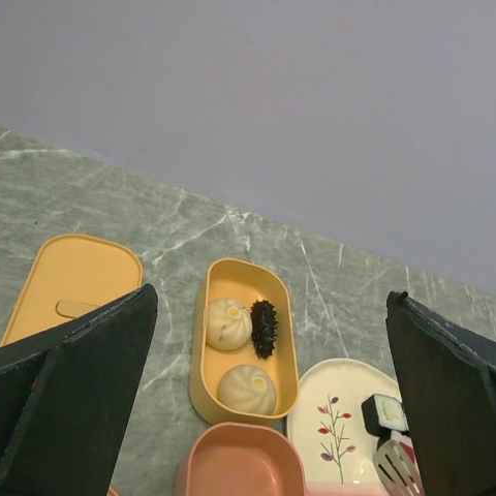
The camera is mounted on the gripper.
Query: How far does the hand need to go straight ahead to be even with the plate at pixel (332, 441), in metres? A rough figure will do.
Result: 0.03 metres or so.
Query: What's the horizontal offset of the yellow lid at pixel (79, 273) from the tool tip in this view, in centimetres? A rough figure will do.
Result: I'd say 21 centimetres to the left.
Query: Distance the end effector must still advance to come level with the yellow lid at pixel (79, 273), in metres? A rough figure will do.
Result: It's 0.16 metres.
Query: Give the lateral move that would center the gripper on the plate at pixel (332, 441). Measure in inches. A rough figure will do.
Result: About 2 inches to the right, I think.
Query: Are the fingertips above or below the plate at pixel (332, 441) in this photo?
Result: In the photo, the fingertips are above the plate at pixel (332, 441).
